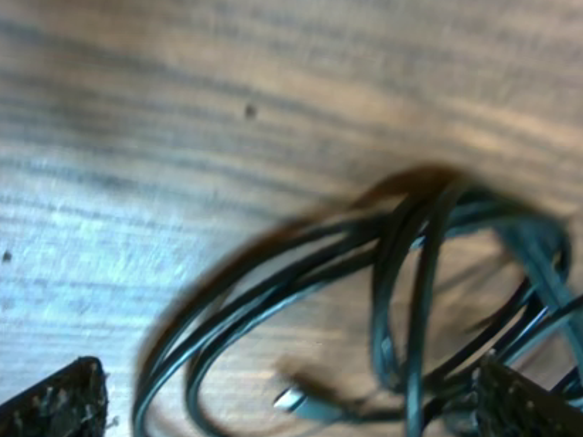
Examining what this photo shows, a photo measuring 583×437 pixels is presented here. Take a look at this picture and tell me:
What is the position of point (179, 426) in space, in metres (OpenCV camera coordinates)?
(-0.041, 0.077, 0.170)

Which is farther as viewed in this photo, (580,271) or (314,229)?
(580,271)

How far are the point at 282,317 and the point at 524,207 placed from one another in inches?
3.38

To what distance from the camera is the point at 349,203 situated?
137 millimetres

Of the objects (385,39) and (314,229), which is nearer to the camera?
(385,39)

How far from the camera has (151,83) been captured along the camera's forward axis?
0.352ft

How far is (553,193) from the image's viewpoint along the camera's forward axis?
153mm

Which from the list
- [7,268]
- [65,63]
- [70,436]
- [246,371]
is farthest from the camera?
[246,371]

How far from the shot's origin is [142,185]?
0.12m

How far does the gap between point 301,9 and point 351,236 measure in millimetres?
67

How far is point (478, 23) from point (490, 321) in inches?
4.50

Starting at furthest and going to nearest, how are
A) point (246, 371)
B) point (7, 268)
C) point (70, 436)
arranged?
1. point (246, 371)
2. point (7, 268)
3. point (70, 436)

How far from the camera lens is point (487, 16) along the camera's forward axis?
11.7 cm

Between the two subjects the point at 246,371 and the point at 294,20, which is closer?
the point at 294,20

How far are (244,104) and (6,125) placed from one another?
0.179ft

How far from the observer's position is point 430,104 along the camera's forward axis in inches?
4.96

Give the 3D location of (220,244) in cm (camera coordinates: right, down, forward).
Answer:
(-2.0, 0.8, 13.4)

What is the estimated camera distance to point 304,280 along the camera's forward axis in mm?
144

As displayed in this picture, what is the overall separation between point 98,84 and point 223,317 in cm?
7.7

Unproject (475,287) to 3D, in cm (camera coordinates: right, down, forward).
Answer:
(6.8, 2.5, 16.8)

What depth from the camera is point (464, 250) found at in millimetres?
157

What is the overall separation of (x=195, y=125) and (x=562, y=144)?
113 mm

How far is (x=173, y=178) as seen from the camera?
0.395ft
